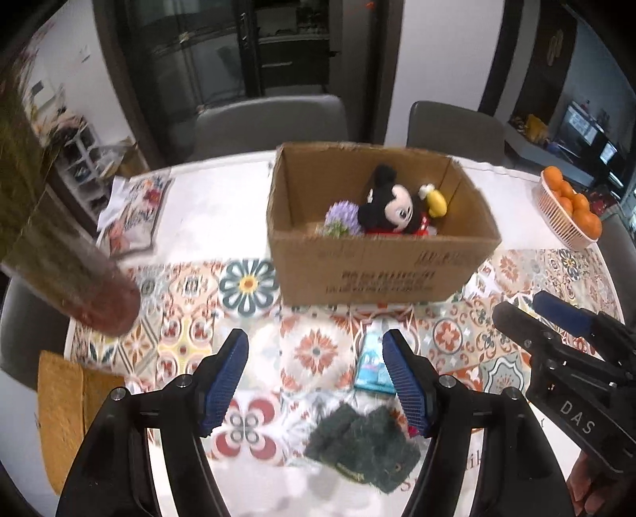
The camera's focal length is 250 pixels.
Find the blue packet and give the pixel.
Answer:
x=372, y=366
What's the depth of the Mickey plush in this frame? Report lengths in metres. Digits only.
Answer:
0.28
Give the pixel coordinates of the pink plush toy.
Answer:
Not in this picture.
